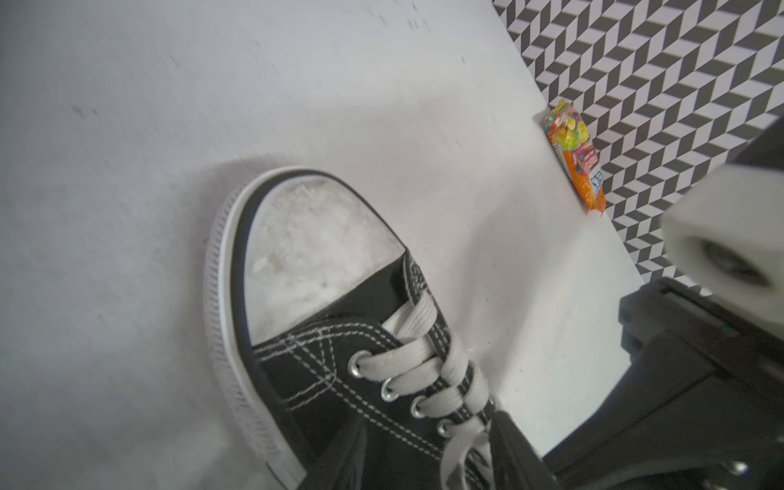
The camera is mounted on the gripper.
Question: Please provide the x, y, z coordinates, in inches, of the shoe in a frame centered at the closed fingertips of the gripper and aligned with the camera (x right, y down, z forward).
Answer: (-1.0, -0.8, 0.1)

